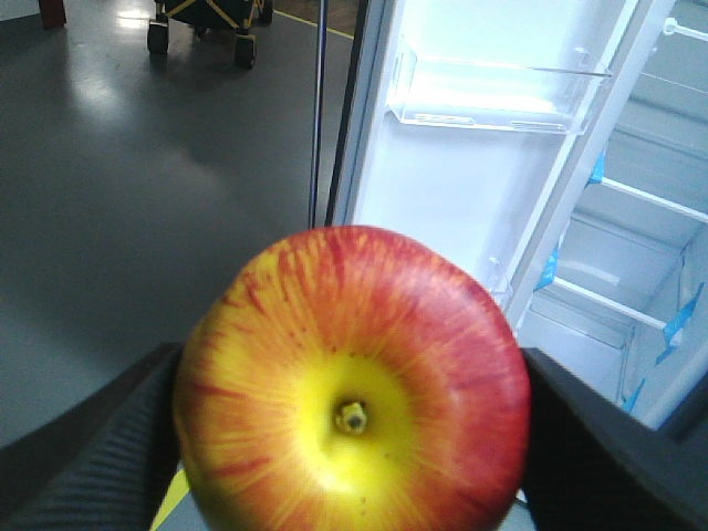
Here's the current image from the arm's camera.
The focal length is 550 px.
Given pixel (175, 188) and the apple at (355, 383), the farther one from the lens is pixel (175, 188).
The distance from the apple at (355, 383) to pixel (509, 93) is 72.7 centimeters.
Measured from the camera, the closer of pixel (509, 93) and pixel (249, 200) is pixel (509, 93).
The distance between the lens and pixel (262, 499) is 8.6 centimeters.
